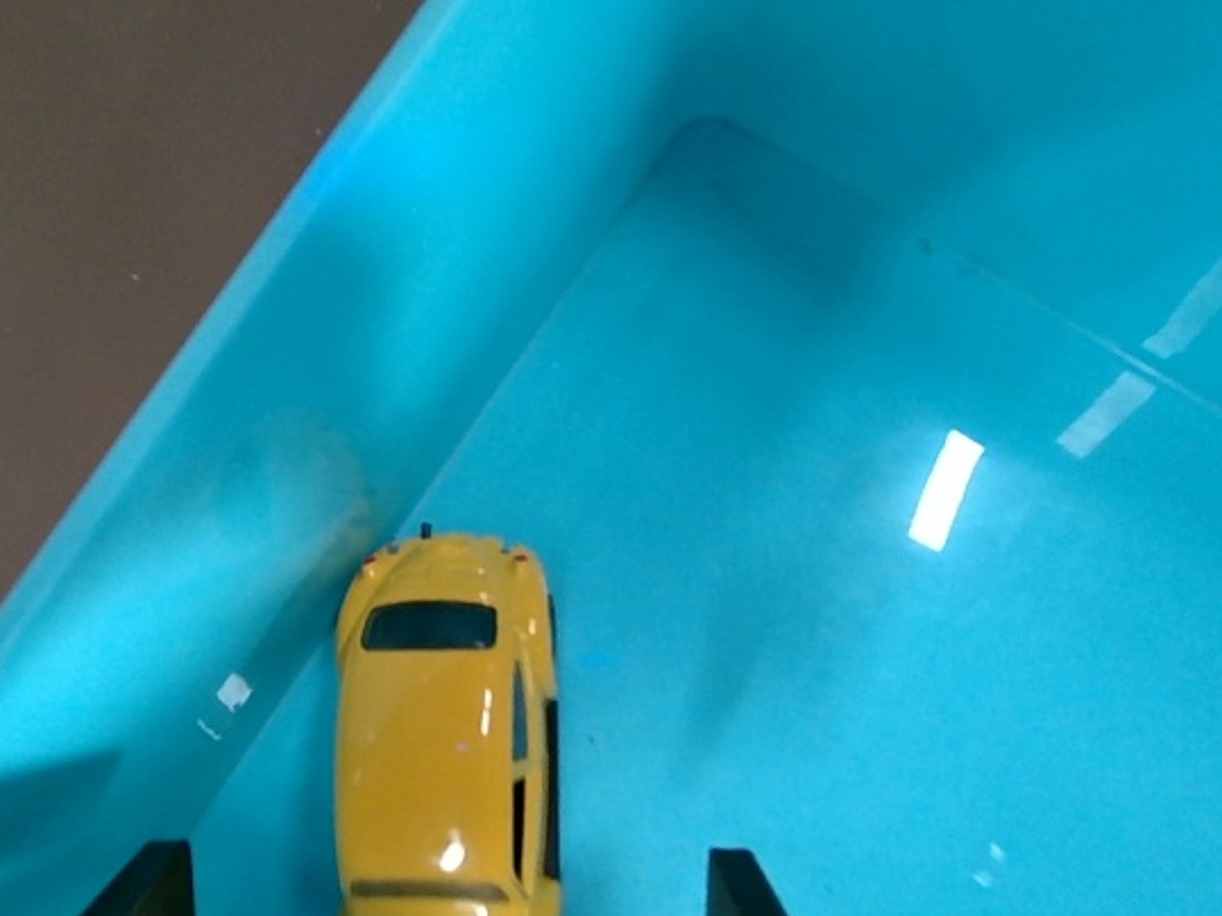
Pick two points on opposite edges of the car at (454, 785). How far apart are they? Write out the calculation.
True size ≈ 4.2 cm
Endpoints: (336, 784), (552, 787)
Size in the image = √((552 − 336)² + (787 − 784)²) = 216 px
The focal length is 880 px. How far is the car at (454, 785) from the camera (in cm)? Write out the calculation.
Depth = focal length × true size / size in the image = 880 × 4.2 / 216 = 17.1 cm
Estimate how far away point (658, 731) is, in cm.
19.4
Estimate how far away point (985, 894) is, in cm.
18.4
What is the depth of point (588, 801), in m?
0.194
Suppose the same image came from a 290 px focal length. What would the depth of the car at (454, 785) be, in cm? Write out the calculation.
Depth = focal length × true size / size in the image = 290 × 4.2 / 216 = 5.6 cm
